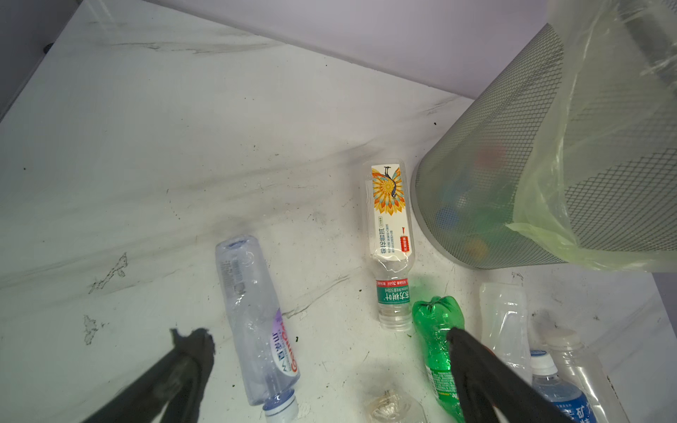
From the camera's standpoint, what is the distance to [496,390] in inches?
2.78

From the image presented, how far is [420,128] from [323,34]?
0.253m

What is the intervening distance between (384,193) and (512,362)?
281mm

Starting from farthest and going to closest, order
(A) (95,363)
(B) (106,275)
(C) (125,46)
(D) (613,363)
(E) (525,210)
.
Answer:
(D) (613,363) > (C) (125,46) > (B) (106,275) > (A) (95,363) > (E) (525,210)

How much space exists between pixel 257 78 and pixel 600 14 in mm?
402

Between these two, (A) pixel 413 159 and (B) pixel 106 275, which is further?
(A) pixel 413 159

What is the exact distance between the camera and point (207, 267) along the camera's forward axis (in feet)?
0.965

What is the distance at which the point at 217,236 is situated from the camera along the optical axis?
0.308 m

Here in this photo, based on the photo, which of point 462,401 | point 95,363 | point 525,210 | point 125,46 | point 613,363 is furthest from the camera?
point 613,363

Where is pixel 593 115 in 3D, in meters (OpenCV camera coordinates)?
(0.172, -0.057, 0.156)

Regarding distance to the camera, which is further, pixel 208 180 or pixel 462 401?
pixel 208 180

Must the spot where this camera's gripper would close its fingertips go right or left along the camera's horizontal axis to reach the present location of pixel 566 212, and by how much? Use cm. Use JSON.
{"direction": "right", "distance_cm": 18.4}

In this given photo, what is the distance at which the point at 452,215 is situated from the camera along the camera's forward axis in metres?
0.317

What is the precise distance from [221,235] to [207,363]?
0.239 metres

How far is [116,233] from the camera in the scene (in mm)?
283

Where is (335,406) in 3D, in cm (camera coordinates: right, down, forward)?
(0.3, 21.8, 27.8)

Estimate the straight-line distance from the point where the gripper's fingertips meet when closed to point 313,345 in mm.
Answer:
228

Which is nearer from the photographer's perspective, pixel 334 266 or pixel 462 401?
pixel 462 401

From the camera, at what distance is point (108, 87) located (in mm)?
338

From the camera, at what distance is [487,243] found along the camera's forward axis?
0.969 feet

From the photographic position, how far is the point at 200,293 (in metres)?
0.283

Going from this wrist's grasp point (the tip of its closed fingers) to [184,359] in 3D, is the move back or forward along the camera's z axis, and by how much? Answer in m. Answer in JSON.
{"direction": "back", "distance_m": 0.018}

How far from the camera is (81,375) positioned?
0.776ft

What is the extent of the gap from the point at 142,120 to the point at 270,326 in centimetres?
32.0

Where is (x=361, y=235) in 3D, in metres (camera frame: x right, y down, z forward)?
(0.042, 0.039, 0.357)

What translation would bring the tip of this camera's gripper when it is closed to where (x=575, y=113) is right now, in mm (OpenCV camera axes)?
(167, -112, 69)

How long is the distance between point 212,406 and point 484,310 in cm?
38.1
